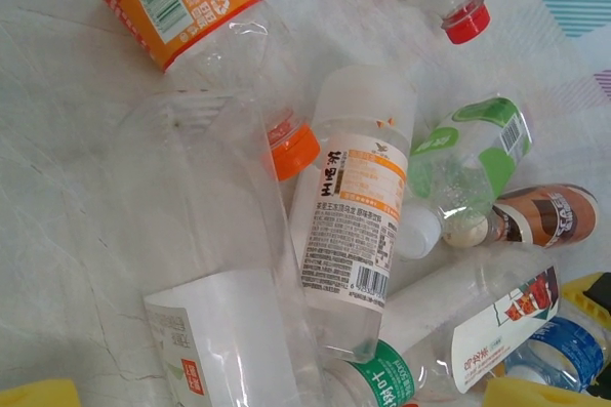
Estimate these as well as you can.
Looking at the image, the white cap seen at (359, 91) is positioned relative to the blue label seen at (562, 333) in this vertical direction: up.
The horizontal direction the blue label seen at (562, 333) must move in the image to reach the white cap seen at (359, 91) is left.
In terms of distance from the viewer, the white cap seen at (359, 91) is, compared with the blue label seen at (562, 333), closer.
